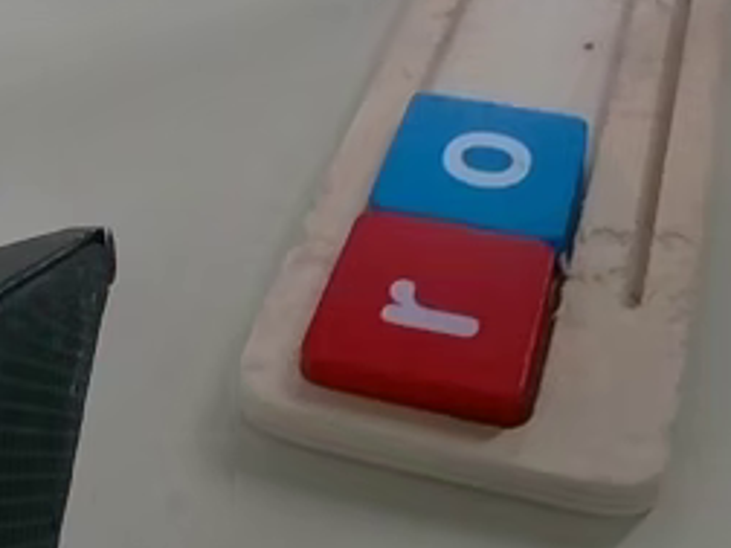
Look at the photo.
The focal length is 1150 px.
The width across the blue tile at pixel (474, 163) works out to 28 millimetres.
